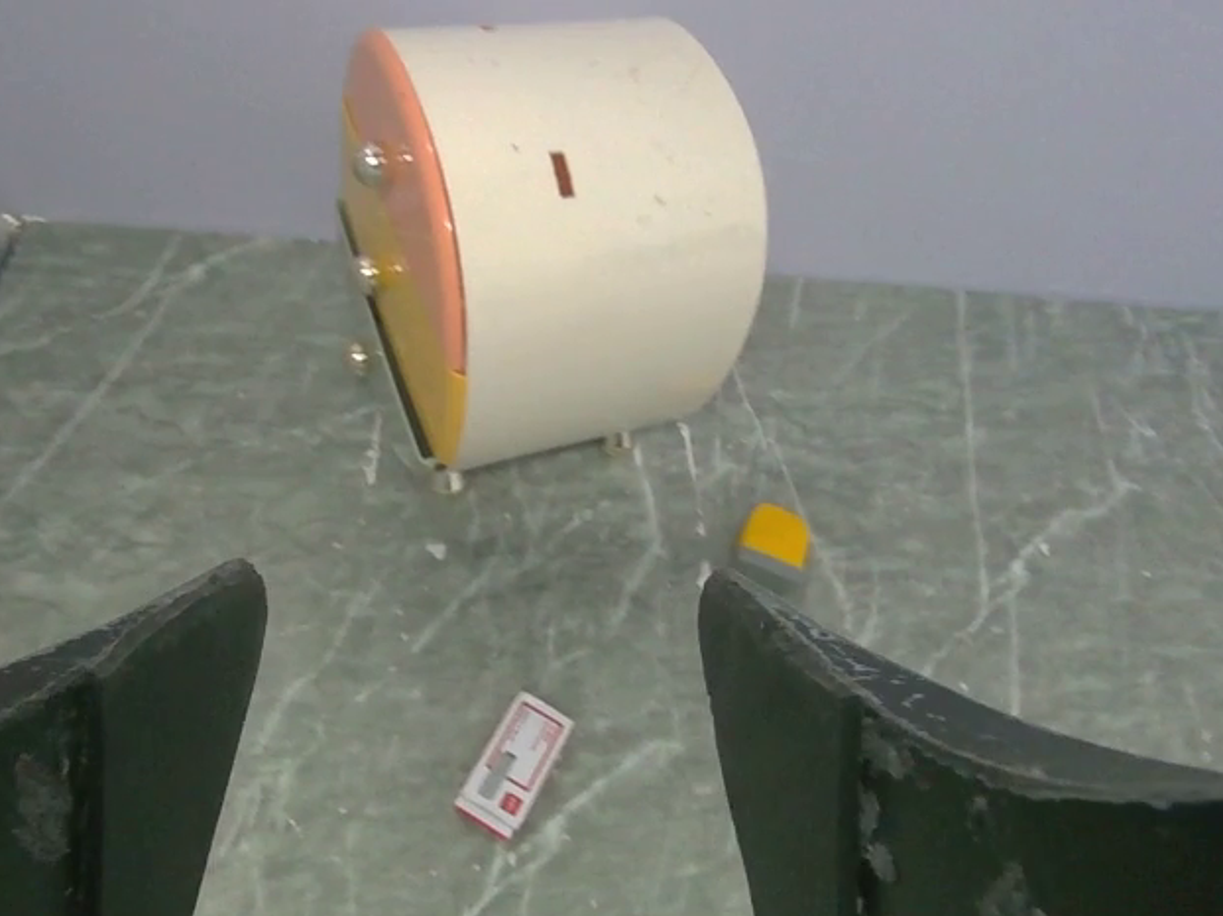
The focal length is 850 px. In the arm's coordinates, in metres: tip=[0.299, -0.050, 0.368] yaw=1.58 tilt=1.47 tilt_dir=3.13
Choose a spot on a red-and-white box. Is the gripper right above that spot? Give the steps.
Red-and-white box: at (529, 738)
Spot straight below the gripper: (407, 876)
Gap right in the picture ~ 0.063 m
Gap up in the picture ~ 0.071 m
Picture right, in the arm's axes = (cos(yaw), sin(yaw)) = (cos(1.58), sin(1.58)) = (-0.009, 1.000)
Picture up, in the arm's axes = (-sin(yaw), cos(yaw)) = (-1.000, -0.009)
Move = gap right * picture right + gap up * picture up = 0.063 * (-0.009, 1.000) + 0.071 * (-1.000, -0.009) = (-0.072, 0.062) m
Target = tip + move = (0.299, -0.050) + (-0.072, 0.062) = (0.227, 0.012) m
Length of the move = sqrt((-0.072)**2 + 0.062**2) = 0.095 m
Lined up (within 0.02 m)? 0.095 >= 0.02, so no
